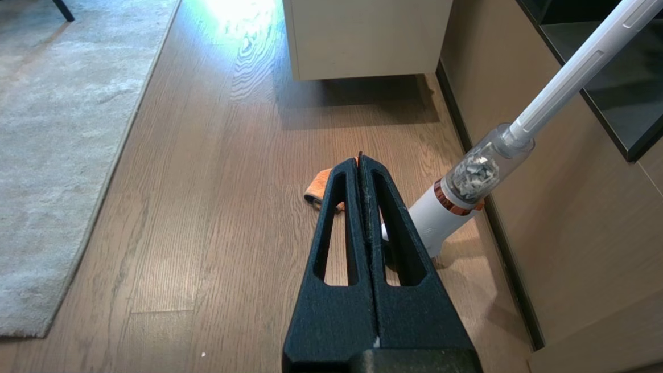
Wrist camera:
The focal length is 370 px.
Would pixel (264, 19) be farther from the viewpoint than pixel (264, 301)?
yes
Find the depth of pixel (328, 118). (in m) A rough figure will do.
1.03 metres
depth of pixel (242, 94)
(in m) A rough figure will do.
1.10 metres
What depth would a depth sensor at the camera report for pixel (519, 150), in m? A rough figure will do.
0.52 metres
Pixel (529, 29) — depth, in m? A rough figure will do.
0.63 metres
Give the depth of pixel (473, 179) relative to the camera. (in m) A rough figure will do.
0.56 metres
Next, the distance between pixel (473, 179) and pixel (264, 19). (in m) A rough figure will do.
1.11 metres
